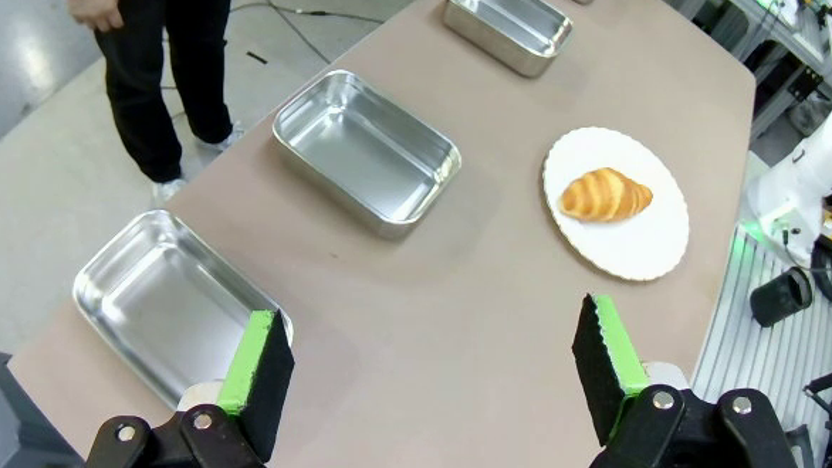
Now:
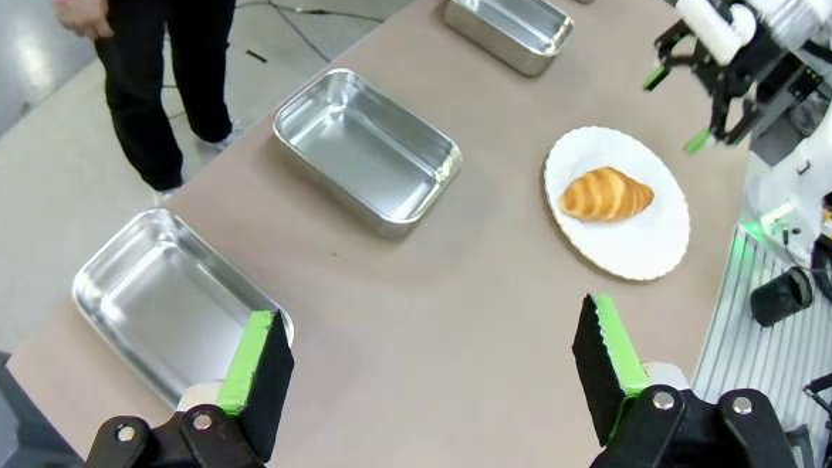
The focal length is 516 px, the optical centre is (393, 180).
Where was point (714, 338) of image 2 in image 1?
[714, 338]
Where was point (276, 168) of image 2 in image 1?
[276, 169]
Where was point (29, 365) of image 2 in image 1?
[29, 365]
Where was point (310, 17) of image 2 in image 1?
[310, 19]
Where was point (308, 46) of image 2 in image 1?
[308, 47]
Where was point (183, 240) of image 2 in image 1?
[183, 241]
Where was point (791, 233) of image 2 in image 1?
[791, 233]
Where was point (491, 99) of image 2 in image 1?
[491, 100]
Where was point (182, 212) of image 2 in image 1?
[182, 213]
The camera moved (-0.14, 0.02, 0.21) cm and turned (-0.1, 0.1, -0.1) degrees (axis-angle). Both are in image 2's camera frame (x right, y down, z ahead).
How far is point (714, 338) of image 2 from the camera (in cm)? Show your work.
In image 1: (714, 338)
Lens distortion: too large to triangulate
Depth by eye ≈ 71.2 cm
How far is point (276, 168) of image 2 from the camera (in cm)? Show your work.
In image 1: (276, 169)
Lens distortion: small
Without the rotation = (276, 169) rotated by (0.1, -0.1, 0.1) degrees = (275, 168)
Parallax in x = 275 − 276 = -1 px, too small to triangulate
Depth by eye ≈ 54.7 cm
